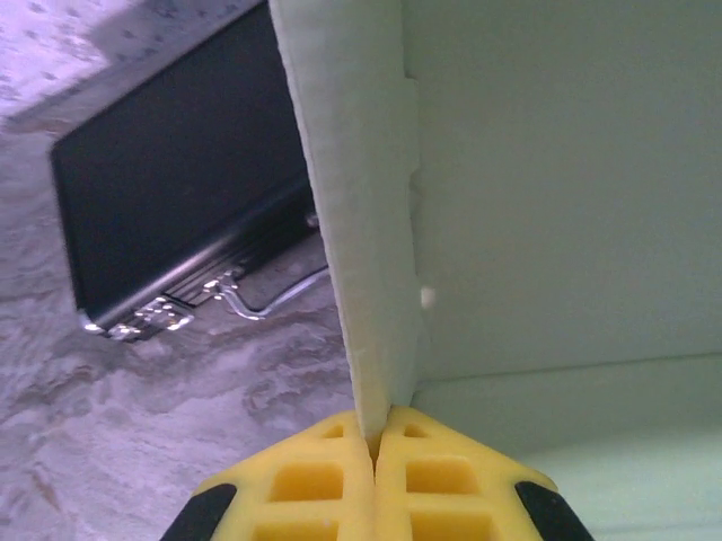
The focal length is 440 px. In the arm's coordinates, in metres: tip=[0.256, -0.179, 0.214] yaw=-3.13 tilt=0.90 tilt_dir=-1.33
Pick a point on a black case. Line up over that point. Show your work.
Black case: at (182, 183)
Spot straight below the gripper: (461, 458)
Gap right in the picture ≈ -0.183 m
Gap up in the picture ≈ 0.187 m
Picture right, in the arm's axes = (cos(yaw), sin(yaw)) = (cos(-3.13), sin(-3.13)) = (-1.000, -0.012)
Picture up, in the arm's axes = (-sin(yaw), cos(yaw)) = (0.012, -1.000)
Move = gap right × picture right + gap up × picture up = -0.183 × (-1.000, -0.012) + 0.187 × (0.012, -1.000) = (0.185, -0.185) m
Goal = tip + move = (0.256, -0.179) + (0.185, -0.185) = (0.441, -0.364) m
Length of the move = √(0.185² + (-0.185)²) = 0.262 m
Lined up already (within 0.02 m)? 0.262 ≥ 0.02, so no
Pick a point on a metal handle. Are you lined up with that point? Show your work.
Metal handle: at (227, 287)
Spot straight below the gripper: (461, 458)
Gap right in the picture ≈ -0.159 m
Gap up in the picture ≈ 0.116 m
Picture right, in the arm's axes = (cos(yaw), sin(yaw)) = (cos(-3.13), sin(-3.13)) = (-1.000, -0.012)
Picture up, in the arm's axes = (-sin(yaw), cos(yaw)) = (0.012, -1.000)
Move = gap right × picture right + gap up × picture up = -0.159 × (-1.000, -0.012) + 0.116 × (0.012, -1.000) = (0.160, -0.114) m
Goal = tip + move = (0.256, -0.179) + (0.160, -0.114) = (0.416, -0.293) m
Length of the move = √(0.160² + (-0.114)²) = 0.196 m
Lined up (within 0.02 m)? 0.196 ≥ 0.02, so no
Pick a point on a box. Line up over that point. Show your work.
Box: at (514, 157)
Spot straight below the gripper: (461, 458)
Gap right in the picture ≈ 0.037 m
Gap up in the picture ≈ 0.065 m
Picture right, in the arm's axes = (cos(yaw), sin(yaw)) = (cos(-3.13), sin(-3.13)) = (-1.000, -0.012)
Picture up, in the arm's axes = (-sin(yaw), cos(yaw)) = (0.012, -1.000)
Move = gap right × picture right + gap up × picture up = 0.037 × (-1.000, -0.012) + 0.065 × (0.012, -1.000) = (-0.036, -0.065) m
Goal = tip + move = (0.256, -0.179) + (-0.036, -0.065) = (0.220, -0.244) m
Length of the move = √((-0.036)² + (-0.065)²) = 0.074 m
Lined up already (within 0.02 m)? 0.074 ≥ 0.02, so no
